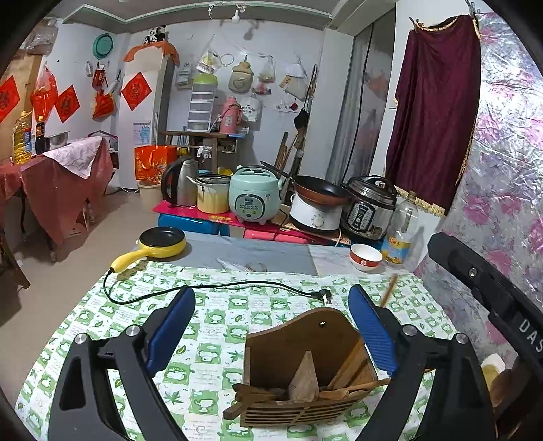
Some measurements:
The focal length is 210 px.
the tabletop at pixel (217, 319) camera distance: 38 centimeters
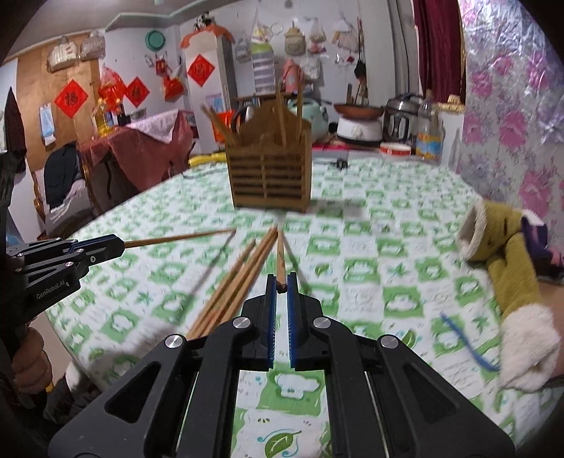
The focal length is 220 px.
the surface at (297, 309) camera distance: 9 centimeters
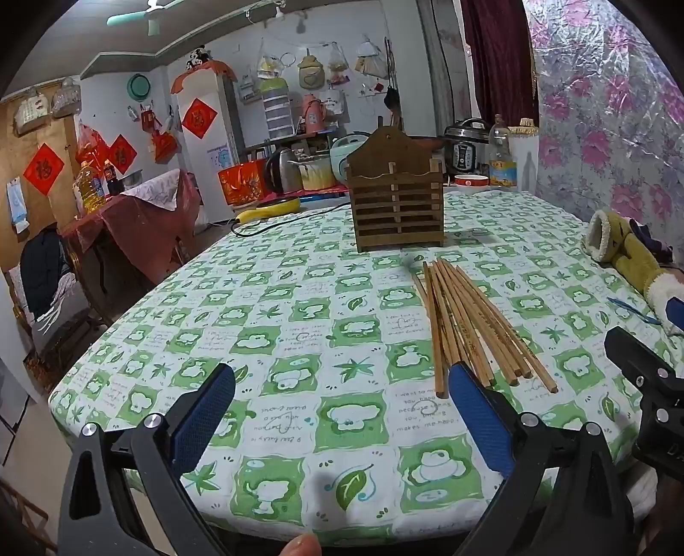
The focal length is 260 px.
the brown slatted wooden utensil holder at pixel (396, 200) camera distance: 37 centimeters
